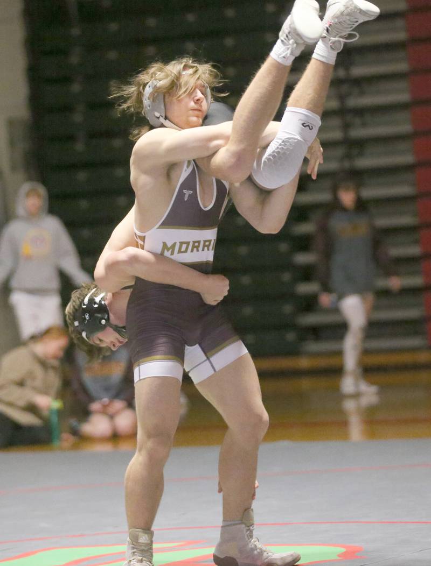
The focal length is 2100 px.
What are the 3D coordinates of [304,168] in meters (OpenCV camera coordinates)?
(0.85, -1.10, 20.04)

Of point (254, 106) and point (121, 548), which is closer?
point (254, 106)

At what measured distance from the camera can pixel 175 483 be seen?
33.0 ft

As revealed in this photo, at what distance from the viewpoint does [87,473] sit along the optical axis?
11.0 m

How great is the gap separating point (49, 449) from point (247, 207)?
7152 mm

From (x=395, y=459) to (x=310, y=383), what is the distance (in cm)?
836

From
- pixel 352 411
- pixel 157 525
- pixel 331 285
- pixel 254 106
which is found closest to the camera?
pixel 254 106

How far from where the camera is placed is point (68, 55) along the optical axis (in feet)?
67.0

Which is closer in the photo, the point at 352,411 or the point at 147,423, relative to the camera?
the point at 147,423

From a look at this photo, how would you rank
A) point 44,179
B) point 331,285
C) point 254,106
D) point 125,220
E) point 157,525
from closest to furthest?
point 254,106 → point 125,220 → point 157,525 → point 331,285 → point 44,179

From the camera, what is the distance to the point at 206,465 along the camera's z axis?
1095 centimetres

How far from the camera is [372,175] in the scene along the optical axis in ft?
66.5

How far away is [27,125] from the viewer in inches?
769

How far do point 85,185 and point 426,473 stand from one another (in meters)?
11.4

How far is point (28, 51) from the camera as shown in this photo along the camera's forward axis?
2009 cm

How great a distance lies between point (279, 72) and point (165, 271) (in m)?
0.88

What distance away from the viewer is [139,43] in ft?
66.8

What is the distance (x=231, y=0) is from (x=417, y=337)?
3713mm

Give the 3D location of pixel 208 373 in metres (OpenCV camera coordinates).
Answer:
(-0.02, 0.27, 6.28)

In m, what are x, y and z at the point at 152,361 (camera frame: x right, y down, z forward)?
(-0.18, 0.23, 6.05)

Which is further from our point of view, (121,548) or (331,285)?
(331,285)

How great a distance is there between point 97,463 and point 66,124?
9.14m

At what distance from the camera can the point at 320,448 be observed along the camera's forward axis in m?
11.5
